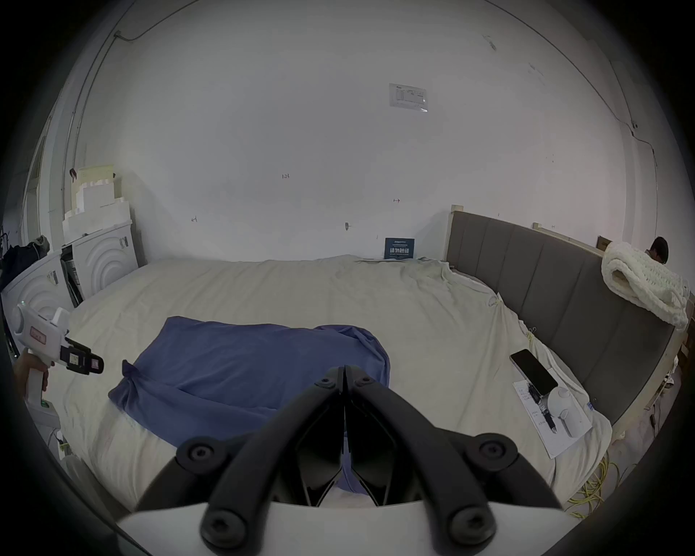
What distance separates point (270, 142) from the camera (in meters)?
0.915

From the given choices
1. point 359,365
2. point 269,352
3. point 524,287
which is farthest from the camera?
point 524,287

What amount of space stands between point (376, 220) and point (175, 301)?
41.21 inches

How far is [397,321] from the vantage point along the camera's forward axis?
56.3 cm

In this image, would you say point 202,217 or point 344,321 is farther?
point 202,217

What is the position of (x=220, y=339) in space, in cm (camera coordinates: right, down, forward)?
(-33.5, 15.9, 46.0)

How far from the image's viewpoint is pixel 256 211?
106.2 cm

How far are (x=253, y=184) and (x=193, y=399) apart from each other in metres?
1.073

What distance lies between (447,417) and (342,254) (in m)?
0.994

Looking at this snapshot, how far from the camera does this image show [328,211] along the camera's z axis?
108.3 centimetres

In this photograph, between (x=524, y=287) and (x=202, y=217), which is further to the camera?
(x=202, y=217)

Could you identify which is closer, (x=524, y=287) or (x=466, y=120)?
(x=524, y=287)

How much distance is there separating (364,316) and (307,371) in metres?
0.251

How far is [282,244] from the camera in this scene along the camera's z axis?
3.743 feet

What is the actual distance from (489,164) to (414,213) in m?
0.638

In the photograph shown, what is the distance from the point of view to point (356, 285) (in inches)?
31.21

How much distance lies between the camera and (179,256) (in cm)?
113.0

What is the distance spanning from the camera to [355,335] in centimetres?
47.5

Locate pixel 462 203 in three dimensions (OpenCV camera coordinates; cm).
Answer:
(69.3, -45.8, 107.4)

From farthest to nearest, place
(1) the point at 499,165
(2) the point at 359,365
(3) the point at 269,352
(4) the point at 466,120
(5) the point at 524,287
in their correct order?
(1) the point at 499,165 > (4) the point at 466,120 > (5) the point at 524,287 > (3) the point at 269,352 > (2) the point at 359,365

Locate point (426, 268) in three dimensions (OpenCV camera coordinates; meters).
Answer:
(0.389, -0.051, 0.974)

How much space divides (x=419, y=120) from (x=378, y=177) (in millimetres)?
437

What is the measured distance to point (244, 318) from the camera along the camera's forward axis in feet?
1.826
